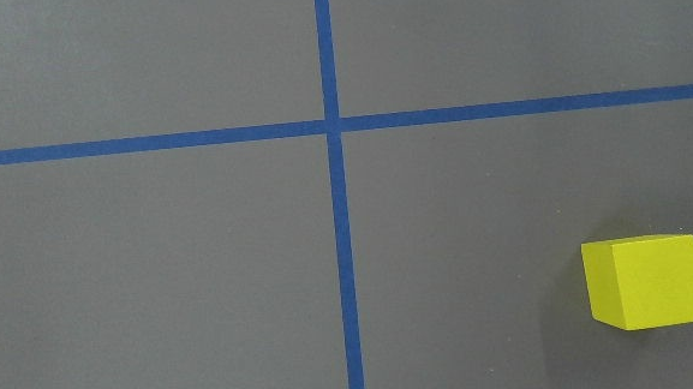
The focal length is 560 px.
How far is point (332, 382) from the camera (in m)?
0.363
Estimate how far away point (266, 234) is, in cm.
37.5
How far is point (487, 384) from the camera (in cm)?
36.3
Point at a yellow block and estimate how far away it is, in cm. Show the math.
Location: (643, 279)
Edge pixels: (640, 237), (652, 327)
Size in the image = sqrt((652 - 640)^2 + (327 - 237)^2) = 91 px
Real size ≈ 5.2 cm
Distance = focal length * real size / size in the image = 560 * 5.2 / 91 = 32.0 cm
